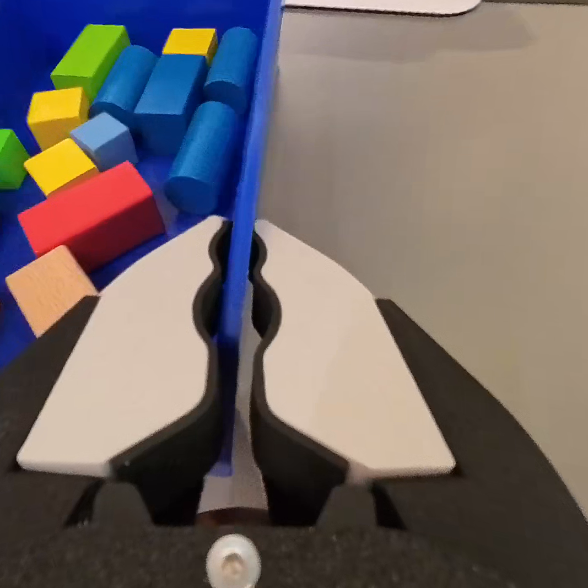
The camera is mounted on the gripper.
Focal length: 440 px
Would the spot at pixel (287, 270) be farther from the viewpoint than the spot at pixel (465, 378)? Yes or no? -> yes
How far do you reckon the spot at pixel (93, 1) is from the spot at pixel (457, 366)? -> 0.325 metres
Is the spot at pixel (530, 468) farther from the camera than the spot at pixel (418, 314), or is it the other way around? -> the spot at pixel (418, 314)
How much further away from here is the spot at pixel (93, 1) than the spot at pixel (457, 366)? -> 0.184 metres
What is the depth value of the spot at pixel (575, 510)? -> 0.066 metres
